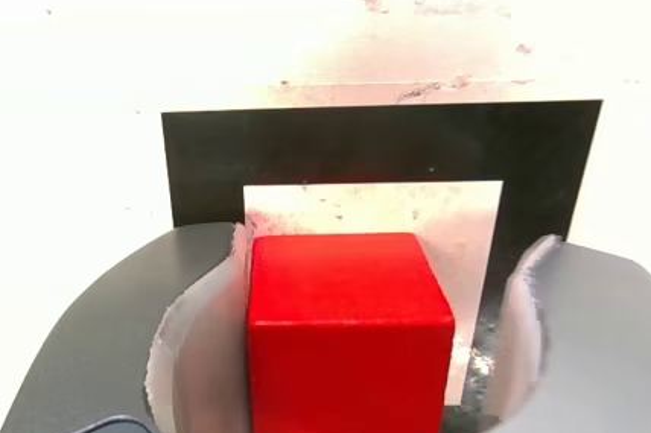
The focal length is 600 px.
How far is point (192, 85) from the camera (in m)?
0.132
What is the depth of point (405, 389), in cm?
11.6
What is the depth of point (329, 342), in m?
0.112
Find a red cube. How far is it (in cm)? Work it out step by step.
Position in the image: (350, 318)
Endpoints: (248, 348), (450, 348)
Span in the image = 450 - 248 = 202 px
Physical span ~ 3.8 cm
Depth = focal length * physical span / span in the image = 600 * 3.8 / 202 = 11.3 cm
